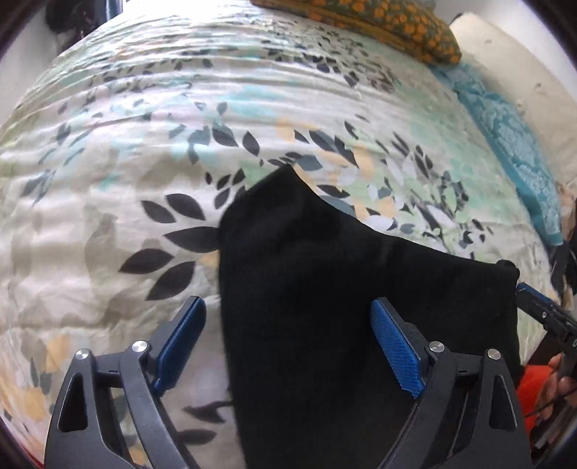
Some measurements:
Pixel (170, 231) is how far from the camera? 0.145 m.
Can you tell how far pixel (300, 354) is from the camera? 0.105 m.
How much is the distance from pixel (124, 203) to pixel (310, 351)? 0.168 m.
Report the point-to-point distance between pixel (198, 112) and pixel (114, 96). 0.149 m.
